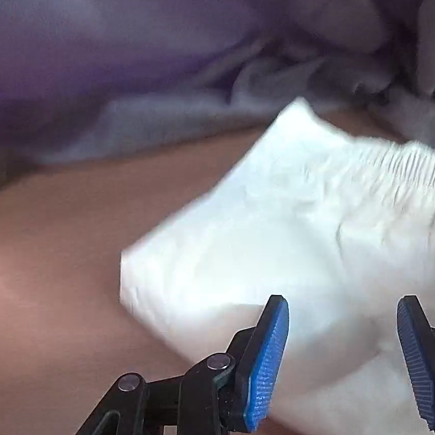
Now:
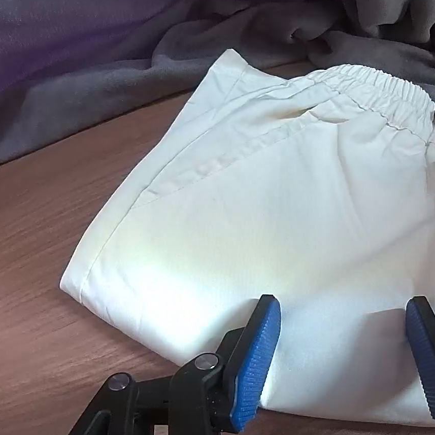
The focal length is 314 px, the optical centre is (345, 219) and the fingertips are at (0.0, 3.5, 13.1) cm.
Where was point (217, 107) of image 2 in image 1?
[279, 159]
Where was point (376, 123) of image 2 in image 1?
[417, 193]
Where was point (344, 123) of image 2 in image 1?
[389, 190]
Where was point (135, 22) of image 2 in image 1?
[213, 53]
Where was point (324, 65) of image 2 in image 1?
[381, 119]
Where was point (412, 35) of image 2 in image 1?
out of view
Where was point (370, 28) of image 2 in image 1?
[426, 90]
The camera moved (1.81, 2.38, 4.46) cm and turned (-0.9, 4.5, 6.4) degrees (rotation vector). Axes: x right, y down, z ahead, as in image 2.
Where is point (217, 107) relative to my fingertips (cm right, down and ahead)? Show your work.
Same point in image 1: (279, 159)
Lens distortion: too large to triangulate
Depth by eye ~ 16.8 cm
Right of the camera ~ -7.6 cm
Down from the camera ~ -6.7 cm
Offset = (right, down, depth) - fingertips = (-7.6, -6.7, 16.8) - (0.0, 3.5, 13.1) = (-7.6, -10.2, 3.7) cm
Between the fingers? no
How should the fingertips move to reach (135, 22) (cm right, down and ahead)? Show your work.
Same point in image 1: (213, 53)
Lens distortion: too large to triangulate
Depth by eye ~ 16.8 cm
Right of the camera ~ -16.5 cm
Down from the camera ~ -15.5 cm
Offset = (right, down, depth) - fingertips = (-16.5, -15.5, 16.8) - (0.0, 3.5, 13.1) = (-16.5, -19.0, 3.7) cm
Between the fingers? no
